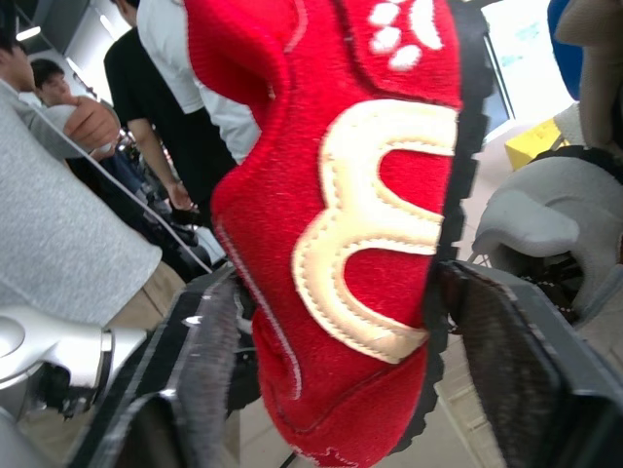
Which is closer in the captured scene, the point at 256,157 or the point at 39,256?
the point at 256,157

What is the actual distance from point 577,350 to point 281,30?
80 millimetres

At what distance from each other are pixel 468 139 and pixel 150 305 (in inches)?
26.21

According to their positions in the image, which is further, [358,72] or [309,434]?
[309,434]

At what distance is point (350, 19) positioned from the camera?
0.08 m

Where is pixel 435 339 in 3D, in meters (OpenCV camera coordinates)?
(0.034, 0.028, 0.102)

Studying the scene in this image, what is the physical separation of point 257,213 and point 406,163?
0.115ft

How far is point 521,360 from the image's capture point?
0.220 feet

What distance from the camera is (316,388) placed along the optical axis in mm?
103

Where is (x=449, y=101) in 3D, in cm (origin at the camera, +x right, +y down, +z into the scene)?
(3.1, -3.0, 8.3)

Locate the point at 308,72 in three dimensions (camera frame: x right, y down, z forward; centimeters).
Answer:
(0.0, -3.4, 7.9)

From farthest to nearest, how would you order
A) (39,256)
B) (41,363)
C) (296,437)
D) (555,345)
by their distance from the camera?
(39,256) → (41,363) → (296,437) → (555,345)

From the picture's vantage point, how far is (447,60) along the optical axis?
0.08m

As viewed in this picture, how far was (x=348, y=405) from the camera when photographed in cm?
10.3

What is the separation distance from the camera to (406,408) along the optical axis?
0.11 m

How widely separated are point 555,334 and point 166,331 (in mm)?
70

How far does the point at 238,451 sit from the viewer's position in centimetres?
42.0

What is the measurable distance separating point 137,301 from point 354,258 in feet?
2.10

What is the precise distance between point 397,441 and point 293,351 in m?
0.04

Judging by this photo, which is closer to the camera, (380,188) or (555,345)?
(555,345)

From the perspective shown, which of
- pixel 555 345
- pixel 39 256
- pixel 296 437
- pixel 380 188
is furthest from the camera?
pixel 39 256

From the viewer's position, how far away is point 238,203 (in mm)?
85

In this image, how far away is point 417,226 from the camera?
0.09m
